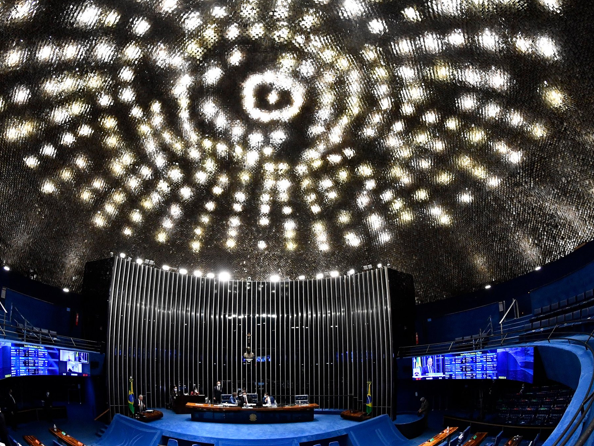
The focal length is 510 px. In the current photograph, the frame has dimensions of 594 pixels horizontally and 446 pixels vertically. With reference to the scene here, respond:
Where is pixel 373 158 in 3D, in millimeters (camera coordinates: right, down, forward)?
(3104, -2603, 20820)

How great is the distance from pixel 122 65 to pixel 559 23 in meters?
12.3

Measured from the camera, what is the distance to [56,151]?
17.4 meters

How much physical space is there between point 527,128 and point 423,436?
11208 millimetres

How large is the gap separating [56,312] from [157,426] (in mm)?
9024

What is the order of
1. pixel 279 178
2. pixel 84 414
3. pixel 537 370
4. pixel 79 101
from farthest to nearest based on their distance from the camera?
pixel 279 178, pixel 84 414, pixel 79 101, pixel 537 370

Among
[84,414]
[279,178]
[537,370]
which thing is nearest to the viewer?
[537,370]

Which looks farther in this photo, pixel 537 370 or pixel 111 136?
pixel 111 136

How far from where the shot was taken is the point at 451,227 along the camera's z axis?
2176cm

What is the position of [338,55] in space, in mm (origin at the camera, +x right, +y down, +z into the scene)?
(1348, -5511, 16873)

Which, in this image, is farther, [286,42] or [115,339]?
[115,339]

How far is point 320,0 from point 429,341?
18.4 m

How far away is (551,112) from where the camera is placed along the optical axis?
1522cm

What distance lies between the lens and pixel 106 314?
70.2 ft

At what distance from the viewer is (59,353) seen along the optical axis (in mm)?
16544

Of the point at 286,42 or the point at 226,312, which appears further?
the point at 226,312

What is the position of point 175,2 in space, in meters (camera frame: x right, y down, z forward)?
(-3.46, -6.28, 14.42)

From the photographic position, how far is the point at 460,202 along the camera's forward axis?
20.6m

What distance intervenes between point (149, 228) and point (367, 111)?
11.5m

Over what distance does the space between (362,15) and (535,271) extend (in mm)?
12360

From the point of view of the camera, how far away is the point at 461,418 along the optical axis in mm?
18333

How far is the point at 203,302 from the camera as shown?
2601cm

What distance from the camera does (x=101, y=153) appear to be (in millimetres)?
18806
